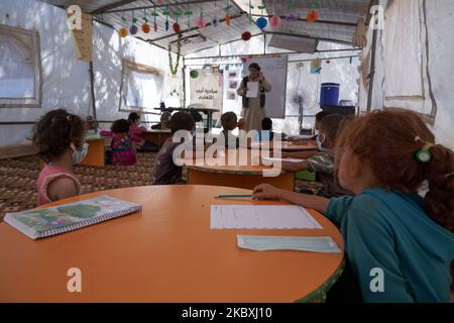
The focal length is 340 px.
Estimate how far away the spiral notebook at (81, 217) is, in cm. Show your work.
Edges: (12, 227), (139, 204)
Actual size across the line of sight ≈ 34.7 cm
Size in pixels = √((139 − 12)² + (227 − 204)²) = 129 px
Depth = focal length × actual size / size in pixels = 340 × 34.7 / 129 = 91.5 cm
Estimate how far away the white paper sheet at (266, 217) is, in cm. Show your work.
Edges: (209, 216), (313, 217)
Actual size across the line of sight ≈ 29.2 cm
Size in pixels = √((313 − 209)² + (217 − 216)²) = 104 px
Depth = focal length × actual size / size in pixels = 340 × 29.2 / 104 = 95.5 cm
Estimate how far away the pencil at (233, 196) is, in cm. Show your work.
Edges: (215, 196), (252, 196)
Actual size across the line of sight ≈ 13.2 cm
Size in pixels = 252 − 215 = 37 px
Depth = focal length × actual size / size in pixels = 340 × 13.2 / 37 = 121.3 cm
